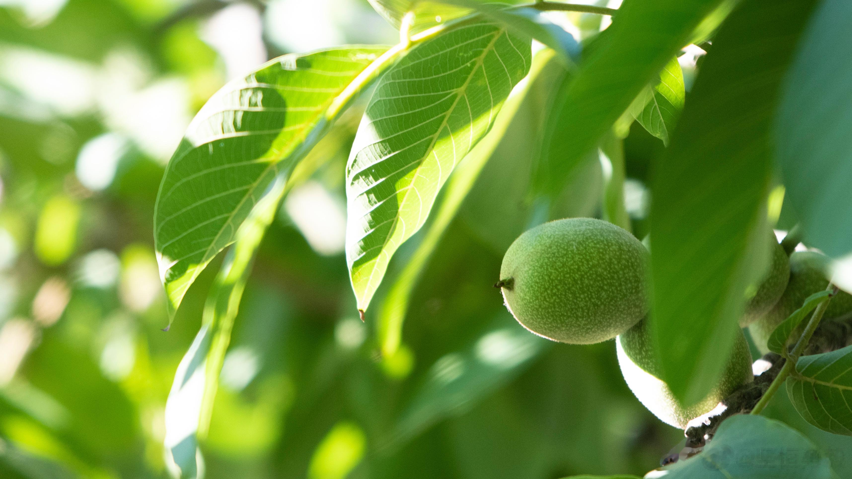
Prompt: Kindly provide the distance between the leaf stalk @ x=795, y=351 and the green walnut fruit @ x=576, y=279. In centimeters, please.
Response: roughly 7.1 cm

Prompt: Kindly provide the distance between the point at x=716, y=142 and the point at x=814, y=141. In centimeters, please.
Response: roughly 3.0 cm

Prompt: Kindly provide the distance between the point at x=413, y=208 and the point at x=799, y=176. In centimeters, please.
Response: roughly 13.9 cm

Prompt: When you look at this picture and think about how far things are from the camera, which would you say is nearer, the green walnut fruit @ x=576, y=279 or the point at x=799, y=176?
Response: That's the point at x=799, y=176.

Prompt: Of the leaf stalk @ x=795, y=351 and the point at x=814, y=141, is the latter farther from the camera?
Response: nope

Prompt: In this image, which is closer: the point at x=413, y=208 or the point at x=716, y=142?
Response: The point at x=716, y=142 is closest.

